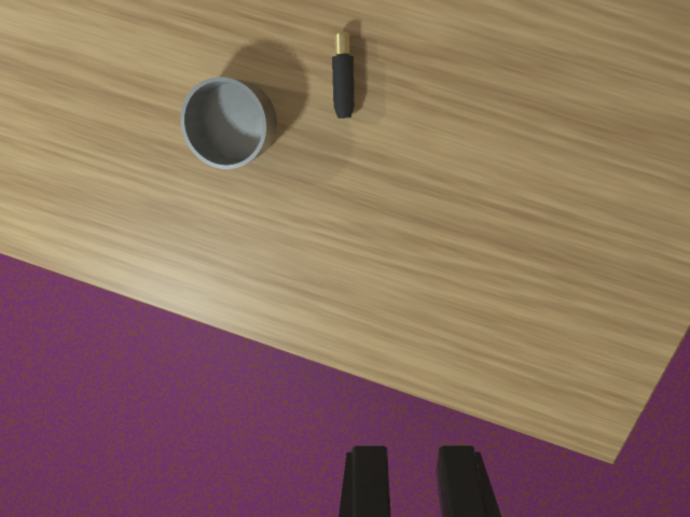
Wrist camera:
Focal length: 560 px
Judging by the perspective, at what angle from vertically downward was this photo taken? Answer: 20°
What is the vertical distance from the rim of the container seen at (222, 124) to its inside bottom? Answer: 2.3 centimeters
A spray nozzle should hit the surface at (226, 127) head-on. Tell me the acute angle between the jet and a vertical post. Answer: 0°
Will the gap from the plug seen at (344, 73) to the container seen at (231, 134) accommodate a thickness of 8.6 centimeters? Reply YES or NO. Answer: NO
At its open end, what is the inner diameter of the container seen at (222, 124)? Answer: 5.2 centimeters
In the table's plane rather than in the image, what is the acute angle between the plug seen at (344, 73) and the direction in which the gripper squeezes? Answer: 89°
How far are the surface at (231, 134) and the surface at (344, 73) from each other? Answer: 8.8 centimeters
